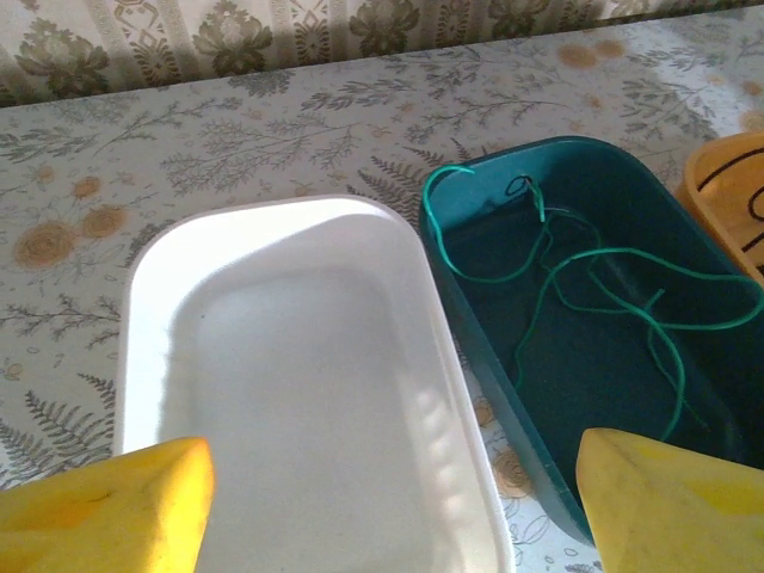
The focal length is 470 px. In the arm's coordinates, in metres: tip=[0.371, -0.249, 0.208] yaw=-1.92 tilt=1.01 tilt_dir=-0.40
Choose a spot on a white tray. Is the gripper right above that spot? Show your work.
White tray: pixel (139, 299)
Spot straight below the gripper: (368, 528)
Gap right in the picture ≈ -0.124 m
Gap up in the picture ≈ 0.105 m
Picture right, in the arm's axes = (cos(yaw), sin(yaw)) = (cos(-1.92), sin(-1.92)) = (-0.342, -0.940)
Picture up, in the arm's axes = (-sin(yaw), cos(yaw)) = (0.940, -0.342)
Move = gap right × picture right + gap up × picture up = -0.124 × (-0.342, -0.940) + 0.105 × (0.940, -0.342) = (0.141, 0.081) m
New position = tip + move = (0.371, -0.249) + (0.141, 0.081) = (0.512, -0.168) m
Distance to move = √(0.141² + 0.081²) = 0.163 m
Lined up (within 0.02 m)? 0.163 ≥ 0.02, so no
